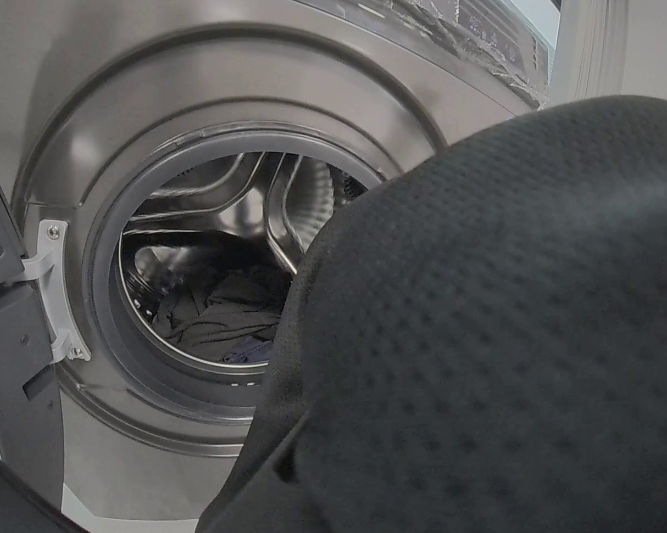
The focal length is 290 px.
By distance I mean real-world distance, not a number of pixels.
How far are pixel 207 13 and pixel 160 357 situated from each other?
32.4cm

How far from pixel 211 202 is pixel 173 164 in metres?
0.303

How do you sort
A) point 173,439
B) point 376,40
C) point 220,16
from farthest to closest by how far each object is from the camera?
1. point 173,439
2. point 376,40
3. point 220,16

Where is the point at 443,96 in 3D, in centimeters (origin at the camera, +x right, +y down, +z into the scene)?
(9.8, -15.4, 21.8)

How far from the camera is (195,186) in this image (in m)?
0.440

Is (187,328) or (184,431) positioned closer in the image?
(184,431)

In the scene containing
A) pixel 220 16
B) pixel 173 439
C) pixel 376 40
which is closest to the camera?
pixel 220 16

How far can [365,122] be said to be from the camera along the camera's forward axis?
0.215 m

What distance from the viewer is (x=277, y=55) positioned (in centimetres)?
16.8

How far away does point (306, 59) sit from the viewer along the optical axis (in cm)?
17.4

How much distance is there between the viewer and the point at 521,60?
22.4cm

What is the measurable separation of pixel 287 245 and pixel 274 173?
137 millimetres

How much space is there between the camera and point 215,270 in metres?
0.479

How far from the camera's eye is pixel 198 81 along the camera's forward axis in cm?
16.1

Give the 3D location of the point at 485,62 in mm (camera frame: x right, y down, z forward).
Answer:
(147, -200, 211)

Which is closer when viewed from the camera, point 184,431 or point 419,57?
point 419,57

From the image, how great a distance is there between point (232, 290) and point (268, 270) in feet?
0.224

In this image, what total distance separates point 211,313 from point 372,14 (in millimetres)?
413

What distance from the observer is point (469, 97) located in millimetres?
228

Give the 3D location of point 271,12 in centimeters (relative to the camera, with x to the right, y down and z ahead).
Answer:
(-4.8, -16.8, 14.7)

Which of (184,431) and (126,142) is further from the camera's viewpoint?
(184,431)

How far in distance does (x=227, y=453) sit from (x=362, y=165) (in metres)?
0.375

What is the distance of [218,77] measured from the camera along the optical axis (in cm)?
16.4
